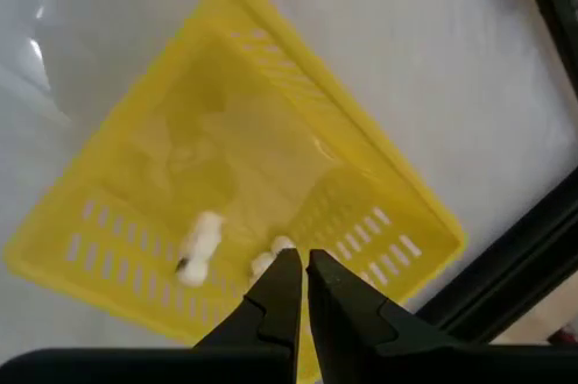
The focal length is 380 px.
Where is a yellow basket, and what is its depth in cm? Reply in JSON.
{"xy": [237, 137], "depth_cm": 18.1}
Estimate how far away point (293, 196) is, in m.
0.21
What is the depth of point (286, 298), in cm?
7.6
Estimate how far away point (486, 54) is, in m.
0.20
